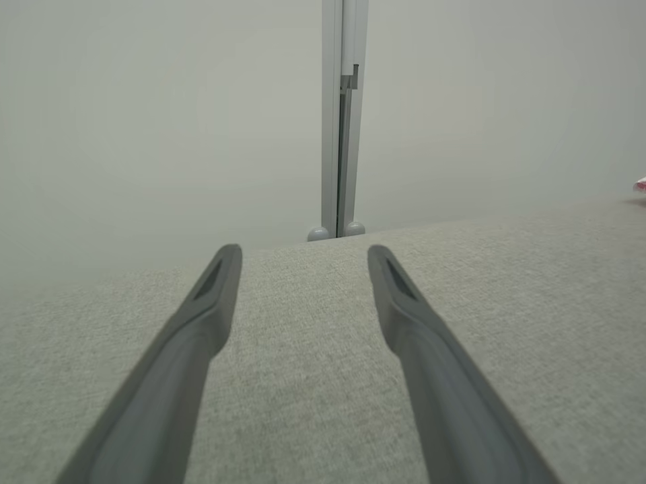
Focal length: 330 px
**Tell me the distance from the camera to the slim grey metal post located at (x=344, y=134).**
20.7 in

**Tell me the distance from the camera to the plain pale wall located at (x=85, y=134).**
15.9 in

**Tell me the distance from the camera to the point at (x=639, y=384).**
5.5 in

